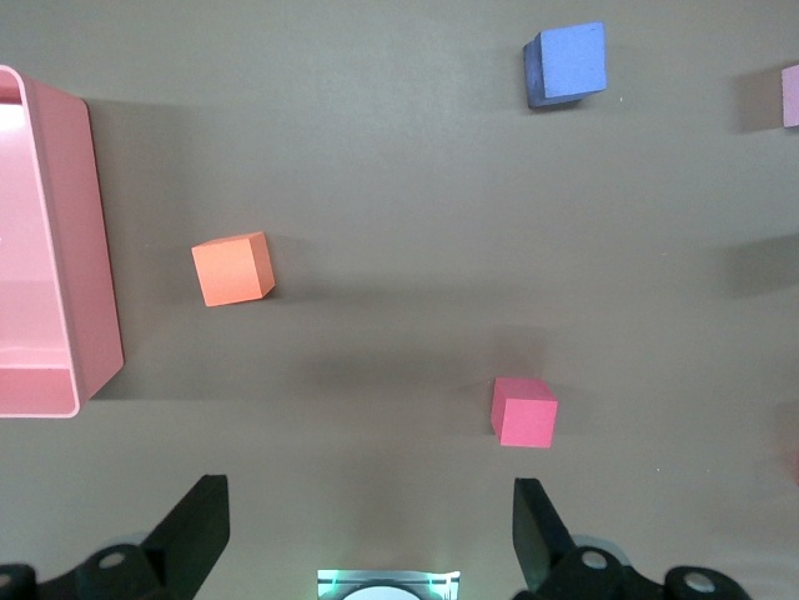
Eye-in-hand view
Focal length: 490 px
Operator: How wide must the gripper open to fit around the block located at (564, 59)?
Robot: 7.4 cm.
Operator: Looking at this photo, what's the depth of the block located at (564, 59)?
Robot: 44.6 cm.
